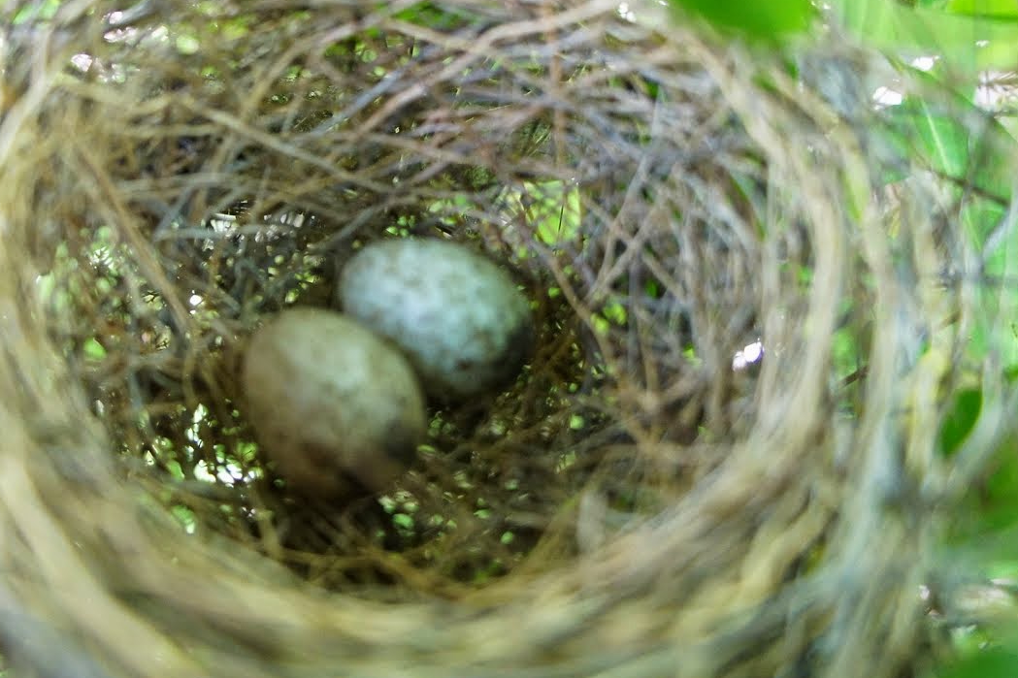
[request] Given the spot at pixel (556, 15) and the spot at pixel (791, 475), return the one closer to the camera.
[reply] the spot at pixel (791, 475)
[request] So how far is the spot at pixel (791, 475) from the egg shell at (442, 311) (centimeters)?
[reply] 6.6 cm
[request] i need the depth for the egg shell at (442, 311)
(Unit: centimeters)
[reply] 18.4 cm
